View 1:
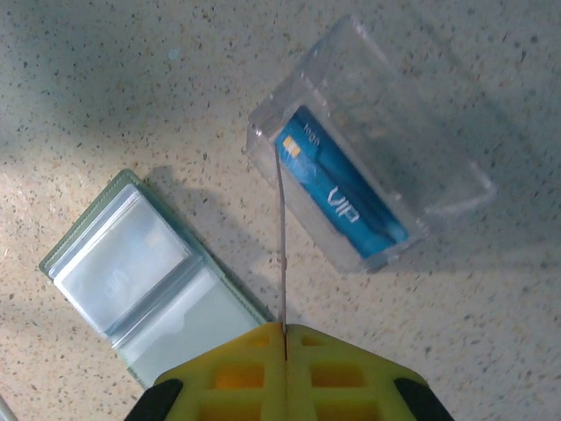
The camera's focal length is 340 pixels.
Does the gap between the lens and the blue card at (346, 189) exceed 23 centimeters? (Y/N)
N.
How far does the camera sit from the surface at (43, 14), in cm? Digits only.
24.5
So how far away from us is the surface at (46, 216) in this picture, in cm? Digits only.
25.5
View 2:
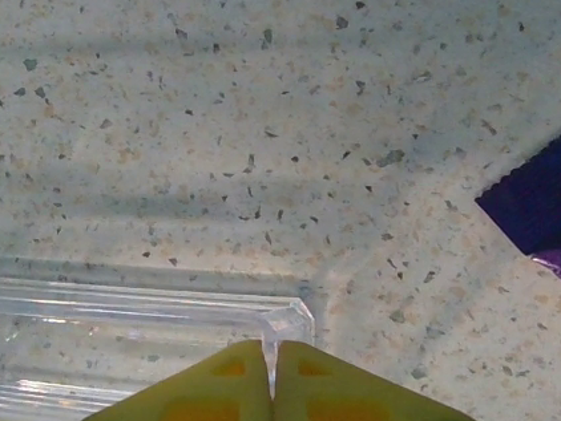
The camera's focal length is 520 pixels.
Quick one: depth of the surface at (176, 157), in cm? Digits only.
14.8
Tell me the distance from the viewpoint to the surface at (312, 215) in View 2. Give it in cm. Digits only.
14.6
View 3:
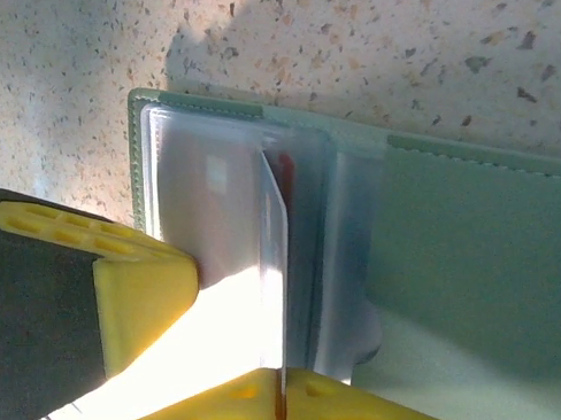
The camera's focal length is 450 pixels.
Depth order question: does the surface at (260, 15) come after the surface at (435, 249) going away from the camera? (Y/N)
Y.
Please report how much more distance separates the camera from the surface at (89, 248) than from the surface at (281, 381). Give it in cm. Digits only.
4.0
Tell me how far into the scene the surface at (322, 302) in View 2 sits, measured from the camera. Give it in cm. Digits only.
15.0
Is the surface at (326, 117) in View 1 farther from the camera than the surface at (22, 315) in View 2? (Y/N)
Y.
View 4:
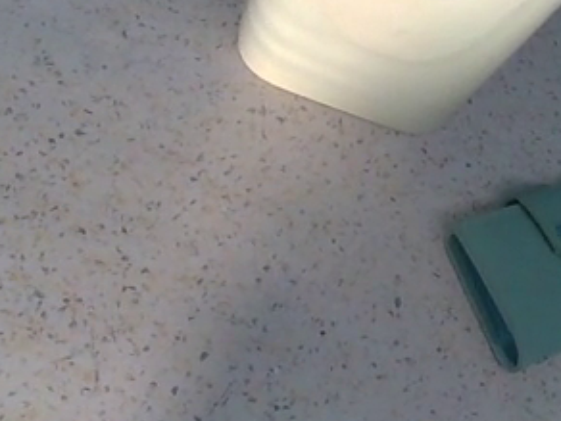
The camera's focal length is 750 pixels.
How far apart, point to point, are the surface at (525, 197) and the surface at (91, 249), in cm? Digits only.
20.9
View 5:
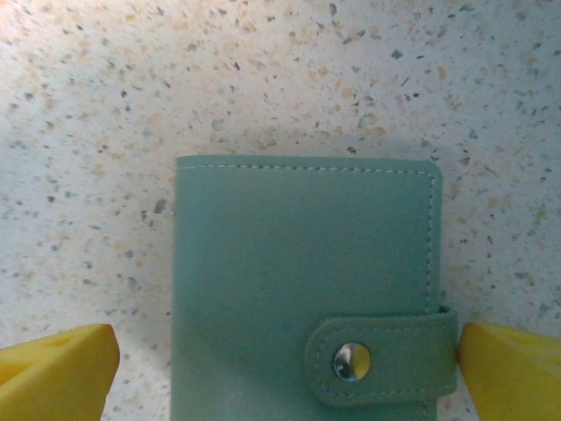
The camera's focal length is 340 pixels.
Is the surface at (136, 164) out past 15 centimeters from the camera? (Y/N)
N.
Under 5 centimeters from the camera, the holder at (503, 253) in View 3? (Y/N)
N.
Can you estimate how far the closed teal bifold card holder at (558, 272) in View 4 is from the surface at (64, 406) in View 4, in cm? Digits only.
23.1
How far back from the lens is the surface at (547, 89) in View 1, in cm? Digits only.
19.3
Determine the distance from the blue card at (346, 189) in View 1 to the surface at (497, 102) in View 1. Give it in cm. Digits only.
10.7
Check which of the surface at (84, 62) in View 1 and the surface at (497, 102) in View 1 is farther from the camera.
surface at (84, 62) in View 1
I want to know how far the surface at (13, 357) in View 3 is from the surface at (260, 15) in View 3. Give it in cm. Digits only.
11.1
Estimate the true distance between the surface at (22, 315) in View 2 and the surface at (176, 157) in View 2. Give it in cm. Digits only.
7.2
